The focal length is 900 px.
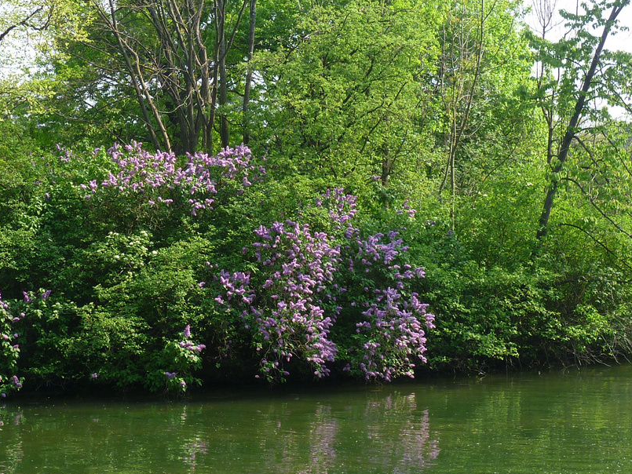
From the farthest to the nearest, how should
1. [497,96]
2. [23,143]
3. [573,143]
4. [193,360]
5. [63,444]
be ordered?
[497,96] → [573,143] → [23,143] → [193,360] → [63,444]

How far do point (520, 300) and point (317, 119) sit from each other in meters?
5.54

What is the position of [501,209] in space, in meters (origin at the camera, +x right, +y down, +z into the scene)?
(3.81, -0.58, 18.75)

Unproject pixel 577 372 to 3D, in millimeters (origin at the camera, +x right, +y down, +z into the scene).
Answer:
(5268, 2728, 18555)

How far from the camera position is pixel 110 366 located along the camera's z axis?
1544cm

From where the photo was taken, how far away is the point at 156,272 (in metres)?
15.2

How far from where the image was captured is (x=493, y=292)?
1795 centimetres

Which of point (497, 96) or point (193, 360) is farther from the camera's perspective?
point (497, 96)

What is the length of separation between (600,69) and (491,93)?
24.2ft

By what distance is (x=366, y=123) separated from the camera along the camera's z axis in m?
19.3

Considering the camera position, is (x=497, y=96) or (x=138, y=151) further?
(x=497, y=96)

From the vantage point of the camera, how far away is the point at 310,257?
15.8 m

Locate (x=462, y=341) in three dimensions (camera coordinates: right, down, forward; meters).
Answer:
(2.81, 2.01, 17.51)

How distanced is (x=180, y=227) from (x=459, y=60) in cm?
881

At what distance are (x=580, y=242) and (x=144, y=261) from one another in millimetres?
9113

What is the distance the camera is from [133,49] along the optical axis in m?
24.1

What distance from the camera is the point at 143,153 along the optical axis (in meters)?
17.4

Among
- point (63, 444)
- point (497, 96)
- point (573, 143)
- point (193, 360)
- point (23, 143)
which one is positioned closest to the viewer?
point (63, 444)

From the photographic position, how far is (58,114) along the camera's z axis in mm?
24948

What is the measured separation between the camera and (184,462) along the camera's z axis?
10.4m

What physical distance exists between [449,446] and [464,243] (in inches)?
325

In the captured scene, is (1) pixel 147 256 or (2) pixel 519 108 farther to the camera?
(2) pixel 519 108

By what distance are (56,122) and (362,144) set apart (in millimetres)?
10663
